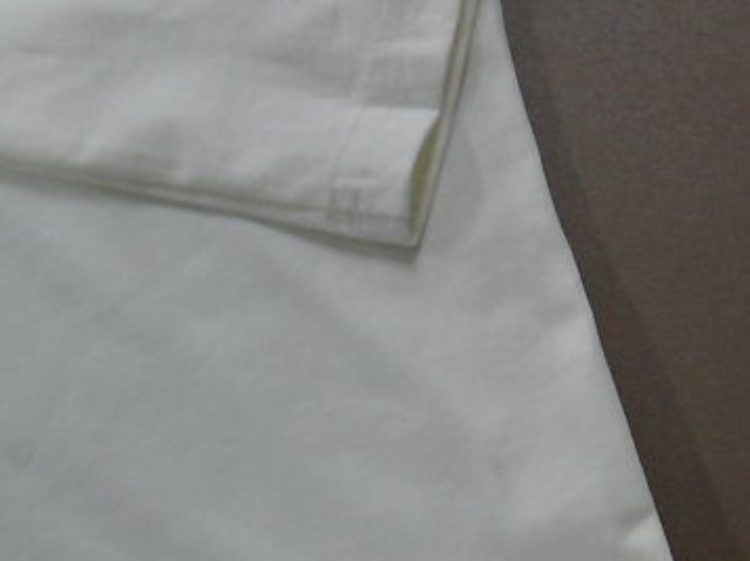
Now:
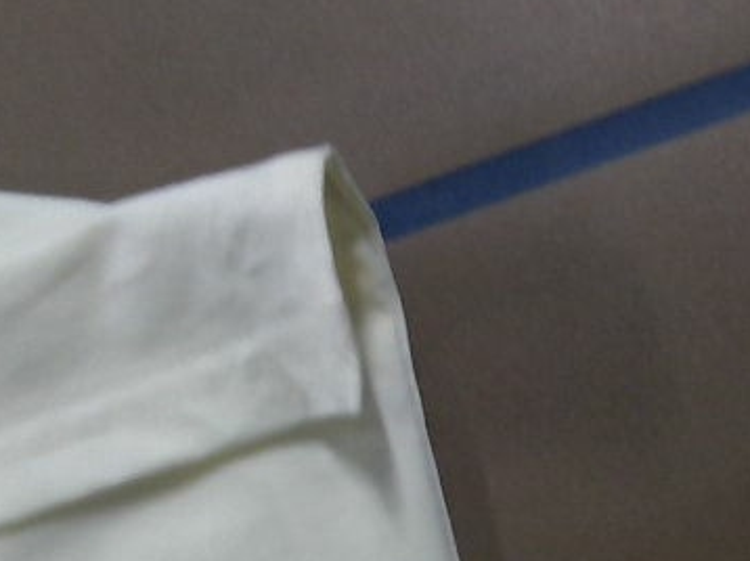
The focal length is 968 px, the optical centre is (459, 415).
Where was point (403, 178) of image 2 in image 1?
out of view
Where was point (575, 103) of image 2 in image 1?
out of view
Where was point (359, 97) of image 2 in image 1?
out of view
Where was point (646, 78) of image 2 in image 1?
out of view
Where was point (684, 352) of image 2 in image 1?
out of view
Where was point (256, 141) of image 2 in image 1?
out of view
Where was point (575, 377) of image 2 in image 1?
out of view
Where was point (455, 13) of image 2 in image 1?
out of view
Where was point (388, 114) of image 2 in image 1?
out of view
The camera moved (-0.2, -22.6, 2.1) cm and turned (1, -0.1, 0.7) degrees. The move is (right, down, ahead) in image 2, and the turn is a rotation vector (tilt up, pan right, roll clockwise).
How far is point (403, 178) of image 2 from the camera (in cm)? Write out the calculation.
Match in image 1: out of view, so can't triangulate
Depth by eye ≈ 21.3 cm
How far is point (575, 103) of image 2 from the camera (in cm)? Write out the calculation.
Match in image 1: out of view, so can't triangulate
Depth by eye ≈ 20.8 cm
